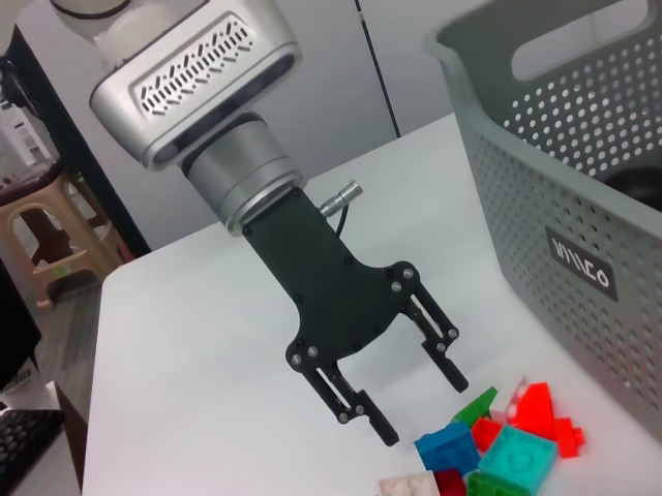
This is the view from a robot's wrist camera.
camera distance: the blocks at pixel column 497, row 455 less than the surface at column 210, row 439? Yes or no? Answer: Yes.
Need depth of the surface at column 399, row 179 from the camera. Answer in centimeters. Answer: Roughly 68.4 cm.
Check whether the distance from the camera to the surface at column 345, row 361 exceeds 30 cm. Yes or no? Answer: Yes.
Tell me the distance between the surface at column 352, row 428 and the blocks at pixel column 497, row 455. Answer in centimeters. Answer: Roughly 10.4 cm.
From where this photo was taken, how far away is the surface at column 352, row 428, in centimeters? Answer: Roughly 41.9 cm.
